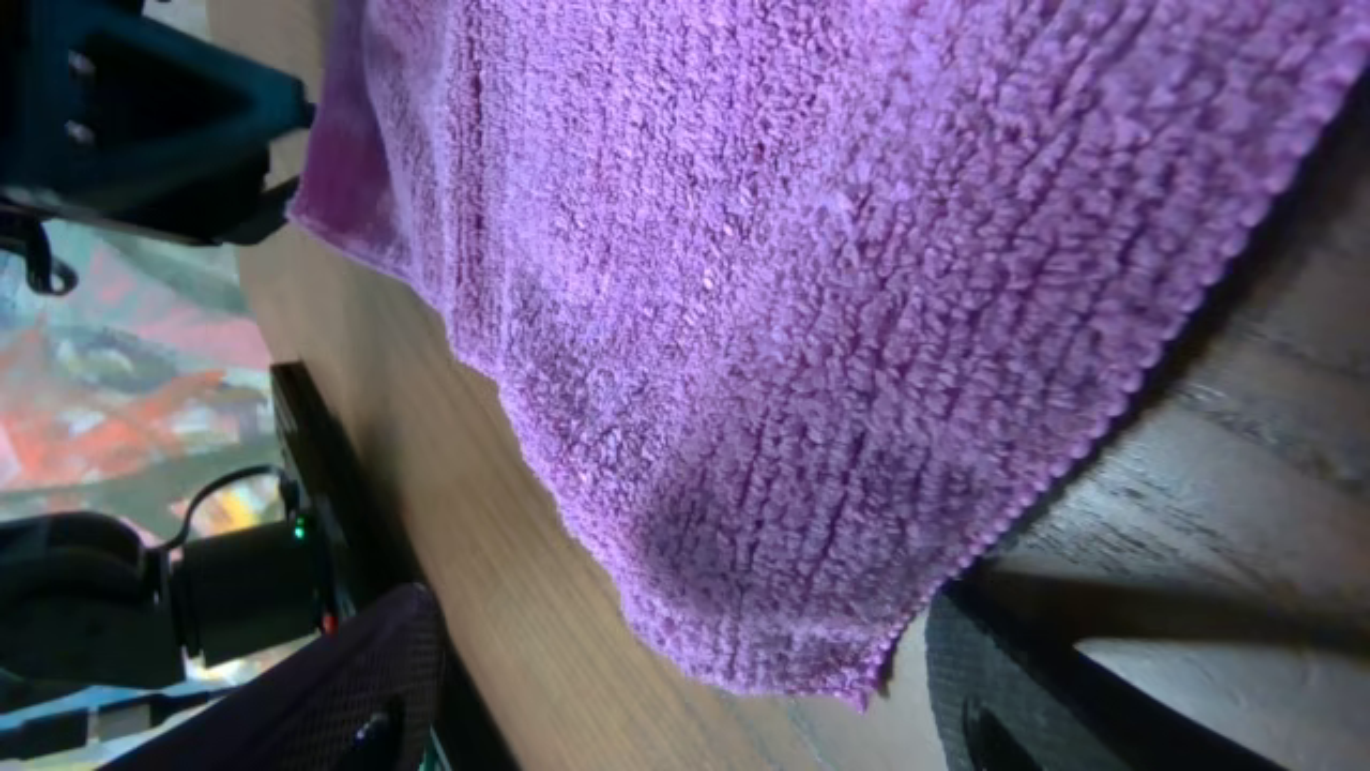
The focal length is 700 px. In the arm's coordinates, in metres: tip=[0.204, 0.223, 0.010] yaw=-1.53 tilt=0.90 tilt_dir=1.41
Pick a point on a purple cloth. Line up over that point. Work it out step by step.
Purple cloth: pixel (816, 243)
Going straight down, the gripper lands at: (785, 585)
Error right in the image ≈ -0.001 m
Error up in the image ≈ 0.051 m
Image right, in the arm's axes = (cos(yaw), sin(yaw)) = (cos(-1.53), sin(-1.53)) = (0.041, -0.999)
Image up, in the arm's axes = (-sin(yaw), cos(yaw)) = (0.999, 0.041)
Move = error right × image right + error up × image up = -0.001 × (0.041, -0.999) + 0.051 × (0.999, 0.041) = (0.051, 0.003) m
Target = tip + move = (0.204, 0.223) + (0.051, 0.003) = (0.255, 0.226) m
Distance to move = √(0.051² + 0.003²) = 0.051 m
Already lined up (within 0.02 m)? 0.051 ≥ 0.02, so no
